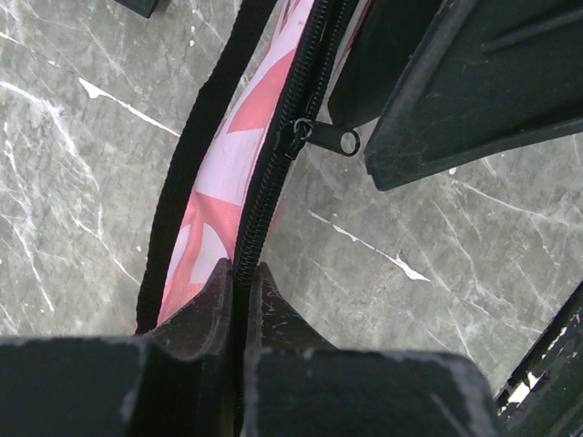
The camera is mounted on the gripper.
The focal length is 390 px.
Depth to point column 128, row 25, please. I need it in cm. 30.5 centimetres
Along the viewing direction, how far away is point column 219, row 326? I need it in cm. 8.4 centimetres
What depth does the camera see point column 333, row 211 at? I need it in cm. 32.0 centimetres
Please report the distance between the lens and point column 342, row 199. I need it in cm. 31.9 centimetres
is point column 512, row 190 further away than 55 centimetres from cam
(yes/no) no
